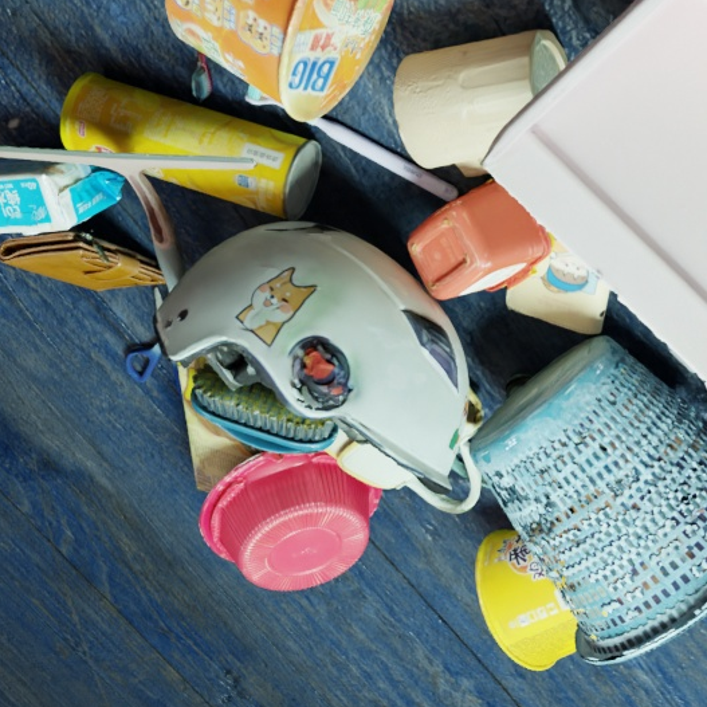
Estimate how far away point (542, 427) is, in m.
1.12
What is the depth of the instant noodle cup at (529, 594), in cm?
116.1
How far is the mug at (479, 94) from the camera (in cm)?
88.6
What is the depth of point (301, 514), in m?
1.21
